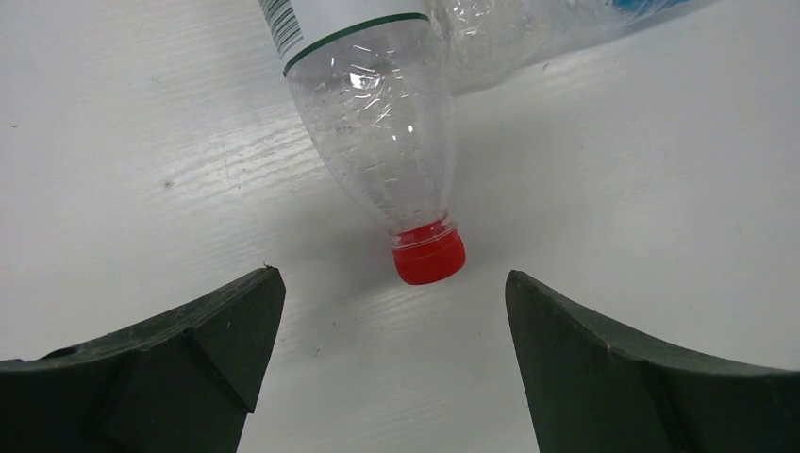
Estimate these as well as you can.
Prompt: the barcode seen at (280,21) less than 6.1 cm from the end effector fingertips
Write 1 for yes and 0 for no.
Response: 0

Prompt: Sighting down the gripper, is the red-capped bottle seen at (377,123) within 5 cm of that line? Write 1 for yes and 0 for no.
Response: 1

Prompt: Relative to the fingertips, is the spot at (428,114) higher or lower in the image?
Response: In the image, the spot at (428,114) appears higher than the fingertips.

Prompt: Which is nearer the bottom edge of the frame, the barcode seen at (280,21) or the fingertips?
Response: The fingertips are closer to the bottom edge than the barcode seen at (280,21).

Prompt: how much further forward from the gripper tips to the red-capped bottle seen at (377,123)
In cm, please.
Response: Around 5.1 cm forward.

